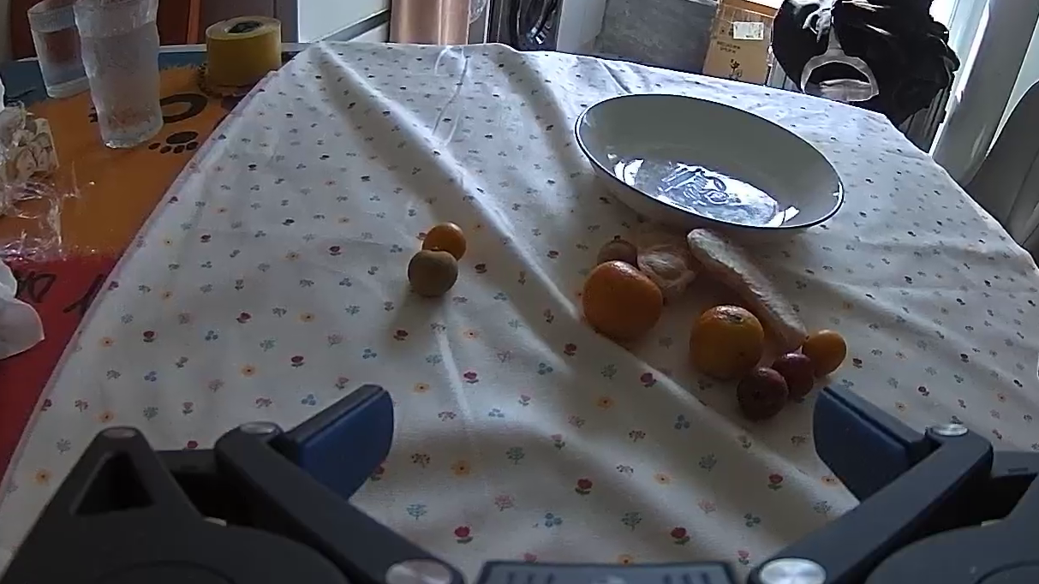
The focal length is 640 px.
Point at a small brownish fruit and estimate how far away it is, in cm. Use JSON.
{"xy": [763, 392], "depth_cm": 30.1}
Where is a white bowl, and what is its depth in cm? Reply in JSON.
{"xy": [682, 160], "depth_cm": 52.0}
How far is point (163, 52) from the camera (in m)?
0.573
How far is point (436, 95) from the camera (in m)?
0.564
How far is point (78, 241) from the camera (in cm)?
31.1
